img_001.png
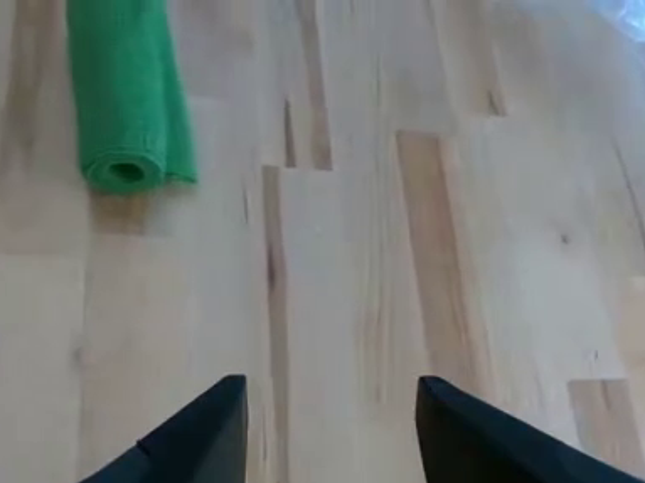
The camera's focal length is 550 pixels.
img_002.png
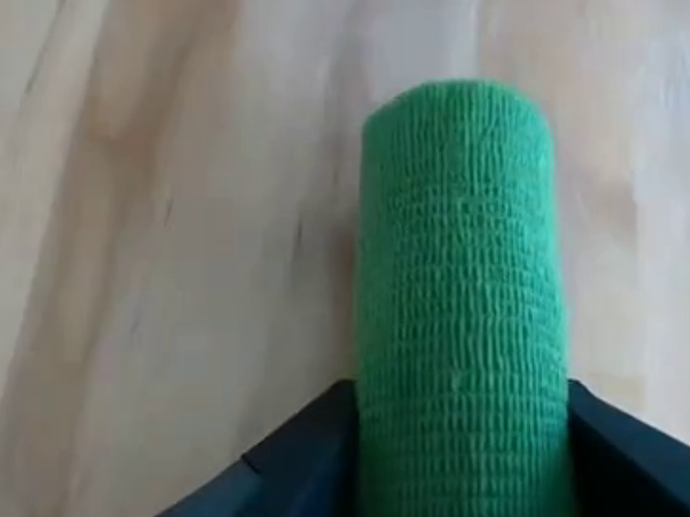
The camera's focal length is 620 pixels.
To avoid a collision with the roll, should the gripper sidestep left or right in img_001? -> right
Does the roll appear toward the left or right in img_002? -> right
